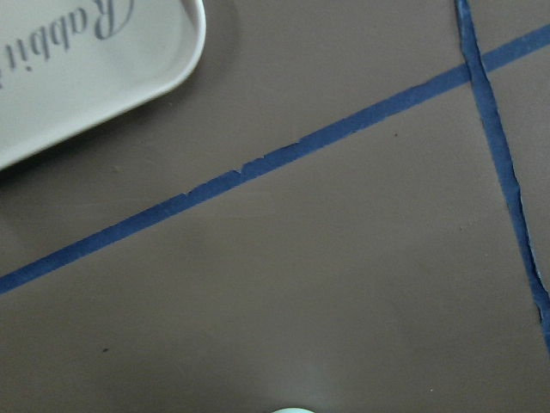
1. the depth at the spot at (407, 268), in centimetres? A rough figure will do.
24 centimetres
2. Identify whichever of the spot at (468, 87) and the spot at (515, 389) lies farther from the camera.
the spot at (515, 389)
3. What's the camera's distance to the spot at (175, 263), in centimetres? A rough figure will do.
24 centimetres
